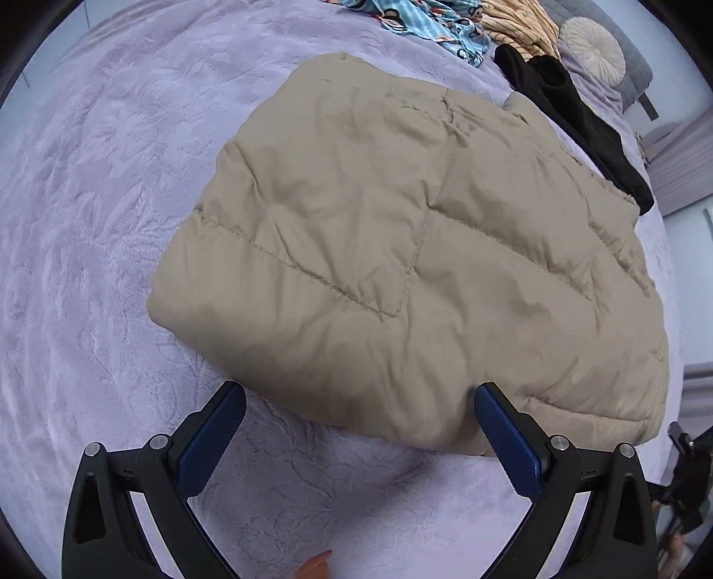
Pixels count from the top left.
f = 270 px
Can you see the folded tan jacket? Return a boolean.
True

